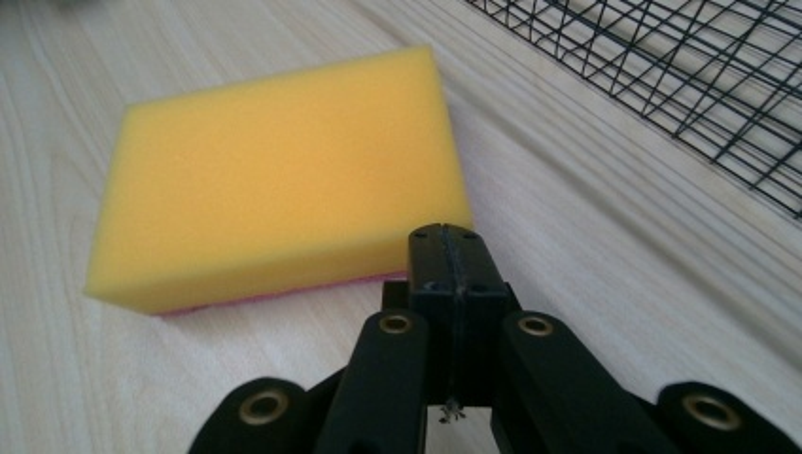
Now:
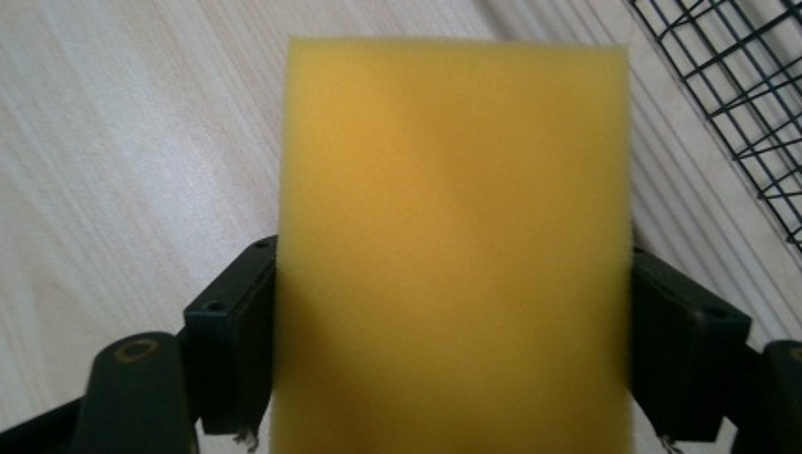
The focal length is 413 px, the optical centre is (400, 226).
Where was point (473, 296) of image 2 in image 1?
[432, 209]
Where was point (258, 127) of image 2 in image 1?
hidden
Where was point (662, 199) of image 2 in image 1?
[598, 156]
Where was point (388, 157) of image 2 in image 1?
[359, 131]
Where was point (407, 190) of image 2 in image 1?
[374, 148]
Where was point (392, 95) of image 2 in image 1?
[358, 96]
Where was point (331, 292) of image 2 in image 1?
[323, 226]
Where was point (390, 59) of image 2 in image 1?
[355, 77]
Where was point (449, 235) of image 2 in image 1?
[407, 172]
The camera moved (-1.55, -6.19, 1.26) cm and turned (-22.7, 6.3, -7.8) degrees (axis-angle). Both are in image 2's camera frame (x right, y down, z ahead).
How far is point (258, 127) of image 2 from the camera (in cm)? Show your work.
In image 1: hidden, so can't triangulate
Depth by eye ~ 11.9 cm
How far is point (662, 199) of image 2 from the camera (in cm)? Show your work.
In image 1: (598, 156)
Lens distortion: small
With the camera's turn undone = (598, 156) rotated by (22.7, -6.3, 7.8) degrees = (588, 4)
Shift in y = 4 - 199 = -195 px
Pixels from centre = 4 - 226 = -222 px
Depth = (focal length * move down - pixels from centre * move ahead) / shift = (413 * (-6.19) - (-222) * 1.26) / (-195) = (-2556.47 - (-279.72)) / (-195) = -2276.75 / (-195) = 11.7 cm
